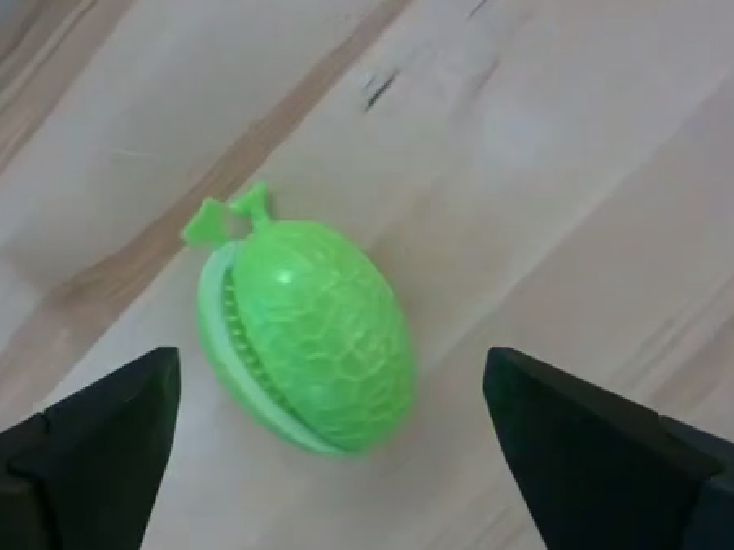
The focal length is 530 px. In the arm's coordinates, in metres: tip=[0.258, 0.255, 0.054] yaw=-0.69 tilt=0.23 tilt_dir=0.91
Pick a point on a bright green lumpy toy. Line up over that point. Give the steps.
Bright green lumpy toy: at (301, 318)
Going straight down, the gripper lands at: (337, 347)
Offset right in the picture ≈ -0.009 m
Offset up in the picture ≈ 0.007 m
Picture right, in the arm's axes = (cos(yaw), sin(yaw)) = (cos(-0.69), sin(-0.69)) = (0.771, -0.637)
Picture up, in the arm's axes = (-sin(yaw), cos(yaw)) = (0.637, 0.771)
Move = offset right × picture right + offset up × picture up = -0.009 × (0.771, -0.637) + 0.007 × (0.637, 0.771) = (-0.002, 0.011) m
Target = tip + move = (0.258, 0.255) + (-0.002, 0.011) = (0.256, 0.266) m
Length of the move = √((-0.002)² + 0.011²) = 0.011 m
Lined up to begin with (within 0.02 m)? 0.011 < 0.02, so yes
